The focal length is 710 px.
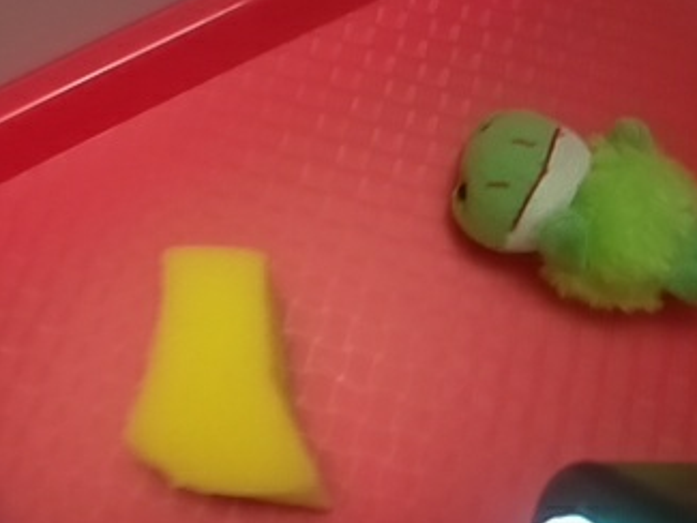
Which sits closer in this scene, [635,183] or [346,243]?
[635,183]

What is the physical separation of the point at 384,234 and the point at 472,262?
0.083 feet

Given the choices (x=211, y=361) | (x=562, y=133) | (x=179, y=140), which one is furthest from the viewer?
(x=179, y=140)

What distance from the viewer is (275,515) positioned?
177 millimetres

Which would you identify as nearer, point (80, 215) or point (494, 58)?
point (80, 215)

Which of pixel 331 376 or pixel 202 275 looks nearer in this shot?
pixel 202 275

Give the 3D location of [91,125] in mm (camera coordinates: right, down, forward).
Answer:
(-75, -40, 201)

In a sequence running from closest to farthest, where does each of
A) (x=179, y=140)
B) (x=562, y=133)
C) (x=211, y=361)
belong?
(x=211, y=361)
(x=562, y=133)
(x=179, y=140)

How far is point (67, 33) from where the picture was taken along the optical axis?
189 mm

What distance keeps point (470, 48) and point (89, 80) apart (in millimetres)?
115

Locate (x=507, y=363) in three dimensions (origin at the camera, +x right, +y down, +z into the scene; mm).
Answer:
(42, 27, 195)

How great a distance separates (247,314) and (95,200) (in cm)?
6.7

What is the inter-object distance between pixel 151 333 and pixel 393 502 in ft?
0.254

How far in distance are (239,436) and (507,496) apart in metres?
0.075

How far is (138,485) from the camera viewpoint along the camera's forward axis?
0.176 metres

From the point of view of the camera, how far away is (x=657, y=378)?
0.199 m

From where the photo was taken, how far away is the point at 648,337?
0.202 m

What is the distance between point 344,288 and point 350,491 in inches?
2.12

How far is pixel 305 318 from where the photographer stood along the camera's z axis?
0.634ft

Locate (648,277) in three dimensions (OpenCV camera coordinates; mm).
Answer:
(70, 4, 175)

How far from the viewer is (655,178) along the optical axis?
0.178 meters

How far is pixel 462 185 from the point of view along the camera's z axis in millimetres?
192

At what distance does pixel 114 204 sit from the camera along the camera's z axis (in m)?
0.197
